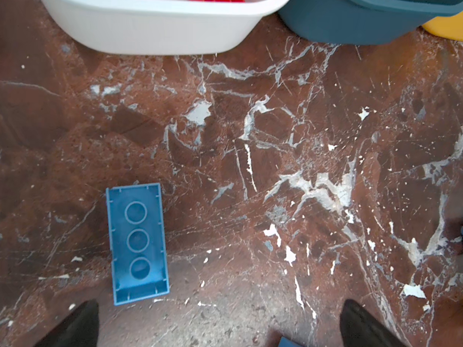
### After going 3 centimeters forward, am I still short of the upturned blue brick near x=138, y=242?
yes

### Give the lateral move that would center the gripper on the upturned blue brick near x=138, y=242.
left: 4.8 centimeters

